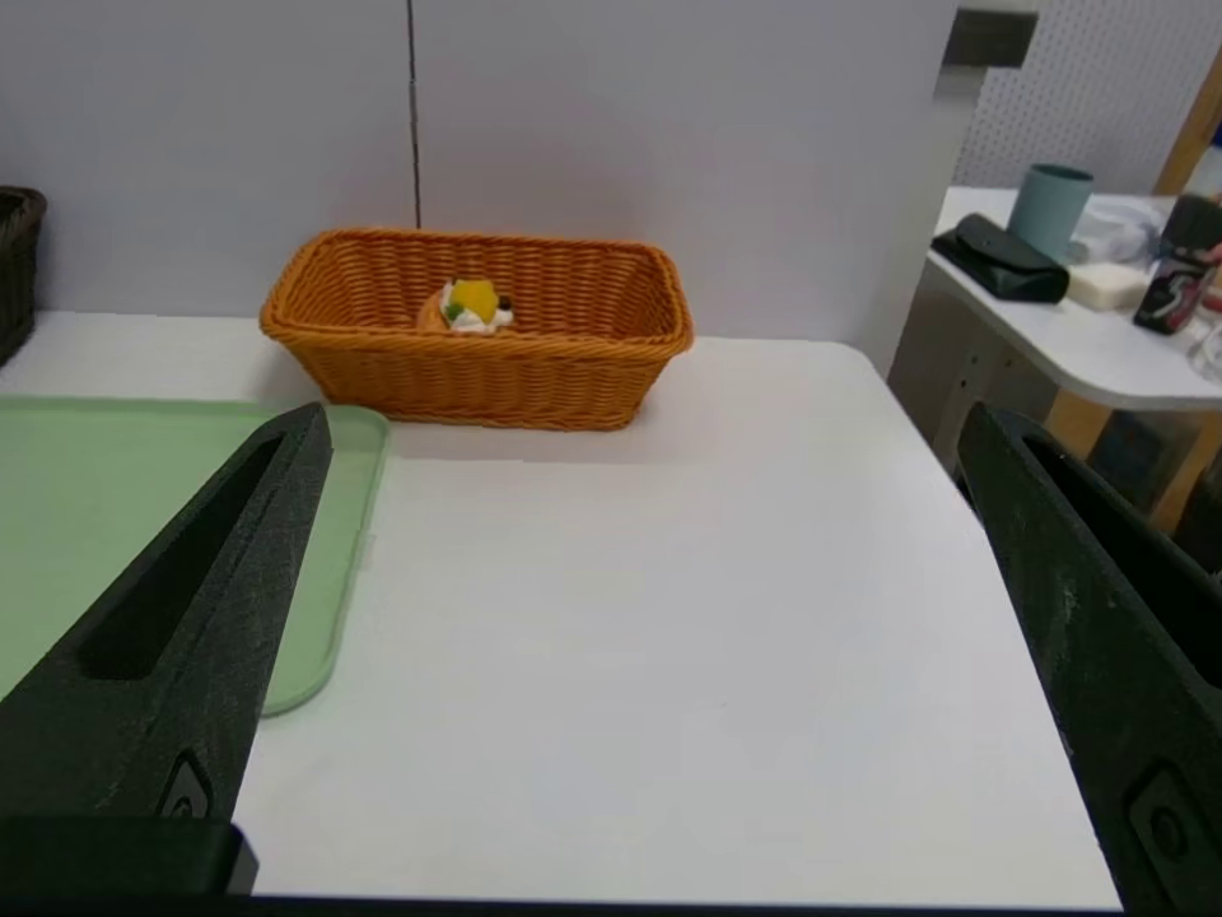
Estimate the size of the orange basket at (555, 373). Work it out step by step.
Real span ≈ 28.3 cm
Opposite edges: (261, 317), (692, 342)
Span in pixels = √((692 − 261)² + (342 − 317)²) = 432 px
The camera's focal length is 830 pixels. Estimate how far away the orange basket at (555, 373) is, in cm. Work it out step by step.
Distance from the camera = focal length × real span / span in pixels = 830 × 28.3 / 432 = 54.4 cm
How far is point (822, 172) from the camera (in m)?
0.67
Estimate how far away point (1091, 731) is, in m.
0.09
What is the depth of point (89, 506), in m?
0.51
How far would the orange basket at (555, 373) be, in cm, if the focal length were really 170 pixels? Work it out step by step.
Distance from the camera = focal length × real span / span in pixels = 170 × 28.3 / 432 = 11.1 cm
